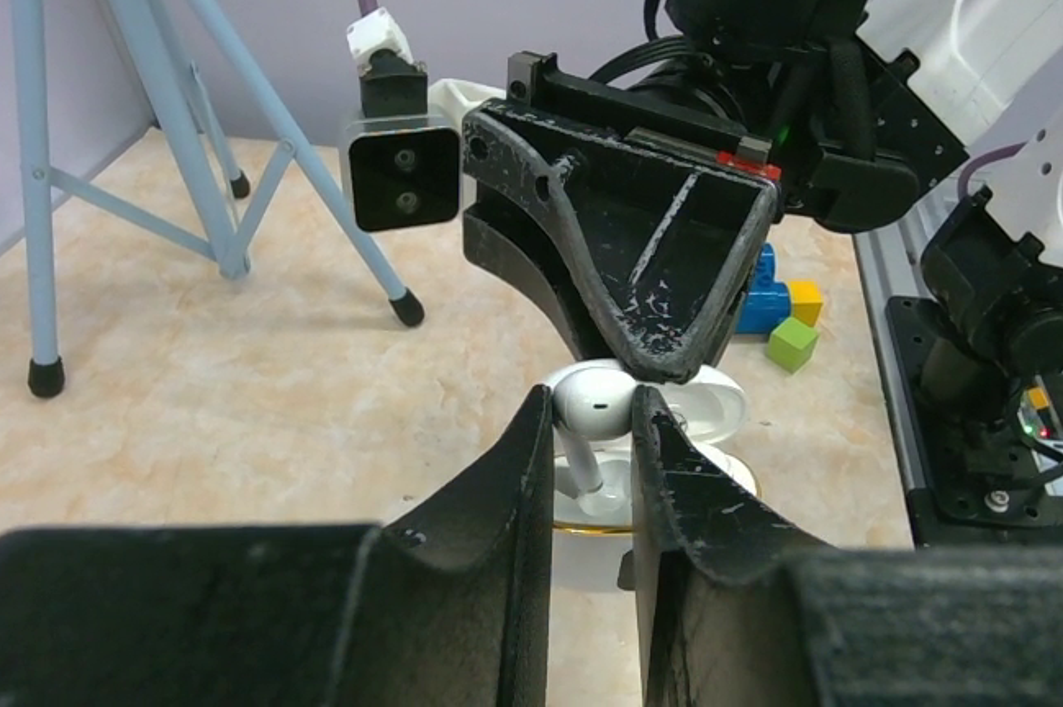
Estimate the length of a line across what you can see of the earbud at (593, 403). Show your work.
Real size: about 1.5 cm
Endpoints: (589, 439), (597, 368)
Size in pixels = sqrt((597 - 589)^2 + (439 - 368)^2) = 71 px
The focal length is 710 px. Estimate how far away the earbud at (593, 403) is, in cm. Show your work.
Distance from the camera = focal length * real size / size in pixels = 710 * 1.5 / 71 = 15.0 cm
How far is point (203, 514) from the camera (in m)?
0.413
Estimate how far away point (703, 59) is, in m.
0.267
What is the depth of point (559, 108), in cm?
23.2
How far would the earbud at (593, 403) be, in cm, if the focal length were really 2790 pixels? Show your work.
Distance from the camera = focal length * real size / size in pixels = 2790 * 1.5 / 71 = 58.9 cm
